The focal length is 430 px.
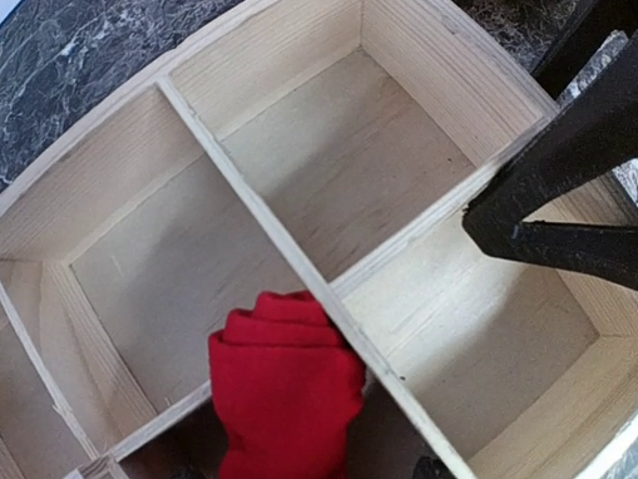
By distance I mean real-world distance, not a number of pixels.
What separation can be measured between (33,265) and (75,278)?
1.9cm

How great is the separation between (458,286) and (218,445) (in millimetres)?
98

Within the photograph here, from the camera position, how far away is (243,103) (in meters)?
0.146

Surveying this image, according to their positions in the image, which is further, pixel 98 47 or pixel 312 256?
pixel 98 47

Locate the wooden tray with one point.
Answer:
[286,225]

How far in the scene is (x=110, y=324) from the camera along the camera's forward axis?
144 mm

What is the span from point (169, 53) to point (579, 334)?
0.540 feet

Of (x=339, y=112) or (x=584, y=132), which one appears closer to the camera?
(x=584, y=132)

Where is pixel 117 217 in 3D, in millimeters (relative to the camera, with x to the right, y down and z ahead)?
(-76, -9, 150)

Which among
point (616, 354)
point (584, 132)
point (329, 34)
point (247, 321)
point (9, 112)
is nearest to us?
point (584, 132)

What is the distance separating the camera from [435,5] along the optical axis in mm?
108

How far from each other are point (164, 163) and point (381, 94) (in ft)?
0.275

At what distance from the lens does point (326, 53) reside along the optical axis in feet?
0.497

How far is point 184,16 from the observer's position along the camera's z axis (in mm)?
173

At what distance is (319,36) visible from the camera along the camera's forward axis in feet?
0.455

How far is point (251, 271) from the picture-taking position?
14.6 centimetres

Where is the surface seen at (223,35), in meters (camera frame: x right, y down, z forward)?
(-0.026, -0.057, 0.109)

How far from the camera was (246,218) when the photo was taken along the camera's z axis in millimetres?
150

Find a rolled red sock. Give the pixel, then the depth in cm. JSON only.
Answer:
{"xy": [283, 413], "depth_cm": 9.1}
